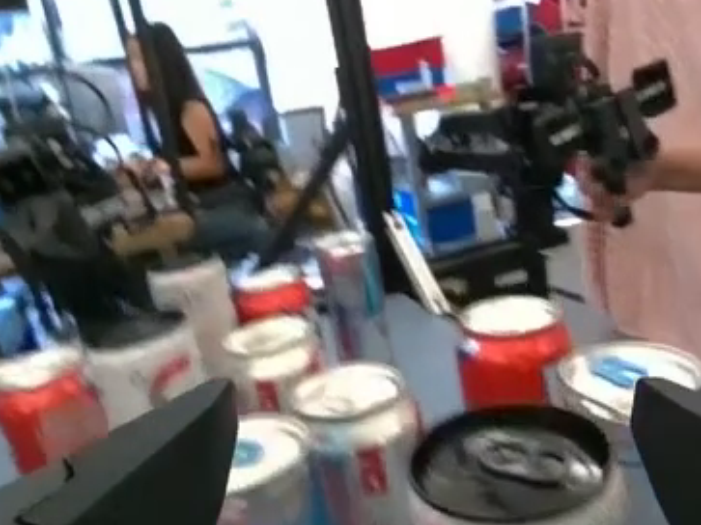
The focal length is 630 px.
If this photo were converted to a disparity image with closer points shown lighter, which would be lighter, the red can seen at <514, 331> or the black-topped can seen at <518, 500>?
A: the red can
B: the black-topped can
B
Seen from the camera, is the motion right or left when the hand shifts sideways from where the white-topped can seen at <356, 406> is to where the black-topped can seen at <518, 500> is?
A: right
B: left
A
Would choosing the white-topped can seen at <356, 406> be an error if the request was for whichever of the white-topped can seen at <356, 406> and the red can seen at <514, 331> is further right in the image?
A: yes
B: no
A
To approach the black-topped can seen at <518, 500>, should a gripper at the image's centre head left or right in the picture?
A: right
B: left
A
If someone denied that the red can seen at <514, 331> is nearer the camera than the black-topped can seen at <518, 500>, would they be wrong or right?
A: right
B: wrong
A
